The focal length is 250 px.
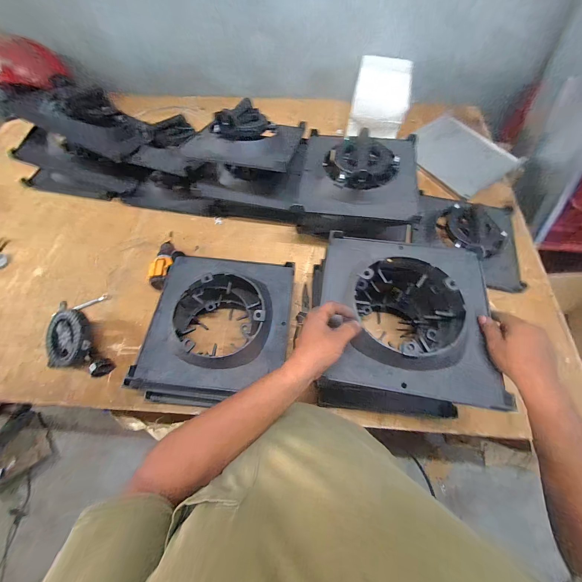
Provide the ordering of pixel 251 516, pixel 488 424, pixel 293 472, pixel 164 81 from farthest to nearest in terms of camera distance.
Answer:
pixel 164 81, pixel 488 424, pixel 293 472, pixel 251 516

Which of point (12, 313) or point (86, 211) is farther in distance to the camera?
point (86, 211)

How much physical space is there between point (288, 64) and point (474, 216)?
0.92m

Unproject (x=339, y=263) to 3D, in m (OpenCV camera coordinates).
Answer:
(0.105, -0.060, 0.551)

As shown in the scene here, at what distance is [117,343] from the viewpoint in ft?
2.06

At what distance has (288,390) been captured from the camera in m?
0.34

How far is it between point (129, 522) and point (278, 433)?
0.17 m

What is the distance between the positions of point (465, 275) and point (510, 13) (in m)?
0.96

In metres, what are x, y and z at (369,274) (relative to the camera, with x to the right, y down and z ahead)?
(0.143, -0.031, 0.464)

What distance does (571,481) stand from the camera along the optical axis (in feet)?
1.02

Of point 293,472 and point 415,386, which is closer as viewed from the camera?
point 293,472

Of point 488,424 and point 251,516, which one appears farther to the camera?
point 488,424

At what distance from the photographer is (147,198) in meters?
0.84

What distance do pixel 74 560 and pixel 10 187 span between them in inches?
43.20

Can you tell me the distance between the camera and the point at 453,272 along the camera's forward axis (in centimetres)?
47.4

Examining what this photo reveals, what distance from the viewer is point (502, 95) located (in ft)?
3.08

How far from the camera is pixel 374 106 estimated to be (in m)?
0.85

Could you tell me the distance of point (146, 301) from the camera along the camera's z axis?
2.252 feet

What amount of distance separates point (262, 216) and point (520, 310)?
0.77m

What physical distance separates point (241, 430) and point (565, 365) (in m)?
0.79

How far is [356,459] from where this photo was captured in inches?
10.80

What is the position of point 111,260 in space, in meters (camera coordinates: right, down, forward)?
(-0.512, -0.087, 0.725)

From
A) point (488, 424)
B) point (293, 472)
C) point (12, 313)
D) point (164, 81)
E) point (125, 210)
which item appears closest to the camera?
point (293, 472)
